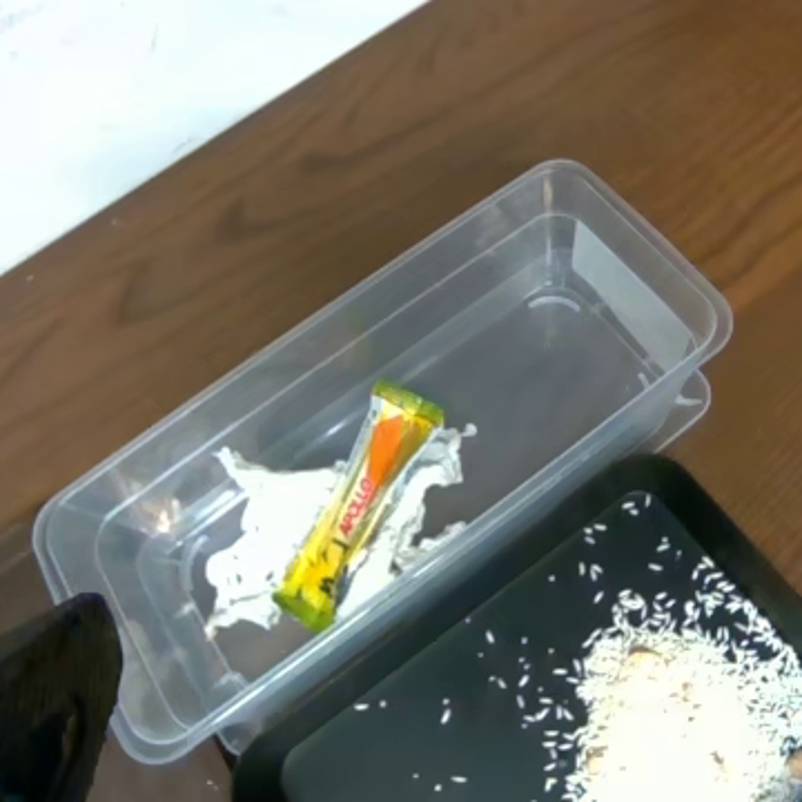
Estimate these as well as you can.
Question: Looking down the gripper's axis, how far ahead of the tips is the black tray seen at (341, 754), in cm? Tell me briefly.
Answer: 18.8 centimeters along the approach axis.

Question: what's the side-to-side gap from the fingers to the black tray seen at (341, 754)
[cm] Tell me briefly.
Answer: Approximately 6.5 centimeters to the left.

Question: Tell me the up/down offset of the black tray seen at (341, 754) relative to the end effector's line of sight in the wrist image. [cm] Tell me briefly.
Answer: Around 24.8 centimeters down, I think.

